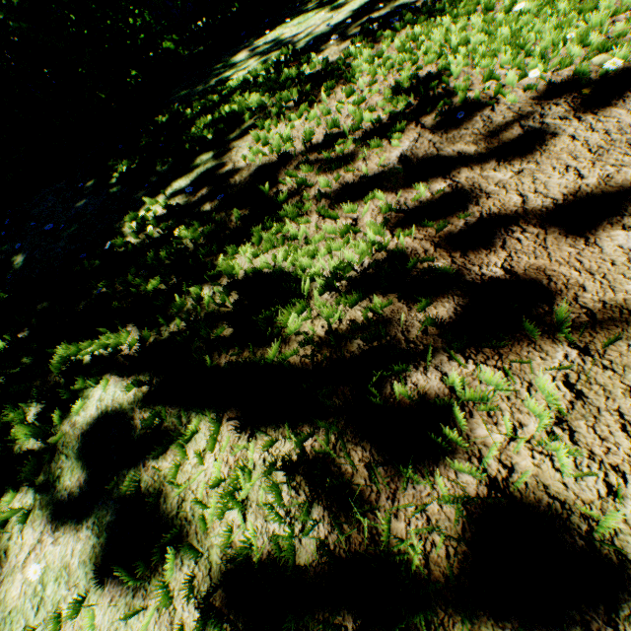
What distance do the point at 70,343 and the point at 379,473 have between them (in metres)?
2.34

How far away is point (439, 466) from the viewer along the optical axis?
120cm

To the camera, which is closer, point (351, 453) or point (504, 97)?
point (351, 453)

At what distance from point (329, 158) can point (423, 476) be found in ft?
7.93

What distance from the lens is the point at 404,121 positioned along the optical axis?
2.53m

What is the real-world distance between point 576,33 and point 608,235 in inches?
73.7

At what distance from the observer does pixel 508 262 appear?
160 centimetres

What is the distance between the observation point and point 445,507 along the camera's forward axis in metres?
1.12

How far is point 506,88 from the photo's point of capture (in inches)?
91.8

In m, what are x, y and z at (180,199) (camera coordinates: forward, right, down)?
(3.06, -1.31, -1.12)

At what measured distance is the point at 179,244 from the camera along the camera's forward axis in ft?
8.41

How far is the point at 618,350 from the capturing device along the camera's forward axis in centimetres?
123

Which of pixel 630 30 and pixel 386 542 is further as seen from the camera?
pixel 630 30

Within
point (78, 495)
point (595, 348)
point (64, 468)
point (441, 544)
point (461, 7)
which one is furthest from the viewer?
point (461, 7)

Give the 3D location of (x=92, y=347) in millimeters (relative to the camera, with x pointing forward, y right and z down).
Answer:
(2238, -1584, 227)

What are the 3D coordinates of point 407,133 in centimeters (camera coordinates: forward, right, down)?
(249, 73, -143)

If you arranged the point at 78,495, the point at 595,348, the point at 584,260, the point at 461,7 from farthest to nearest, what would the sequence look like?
1. the point at 461,7
2. the point at 78,495
3. the point at 584,260
4. the point at 595,348

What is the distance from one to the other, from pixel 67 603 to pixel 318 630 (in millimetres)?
1116

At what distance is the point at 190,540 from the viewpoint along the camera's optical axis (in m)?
1.31

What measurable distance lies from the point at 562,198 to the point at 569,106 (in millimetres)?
826

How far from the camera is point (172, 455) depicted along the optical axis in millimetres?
1543

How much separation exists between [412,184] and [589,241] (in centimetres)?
103

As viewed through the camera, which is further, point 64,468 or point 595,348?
point 64,468
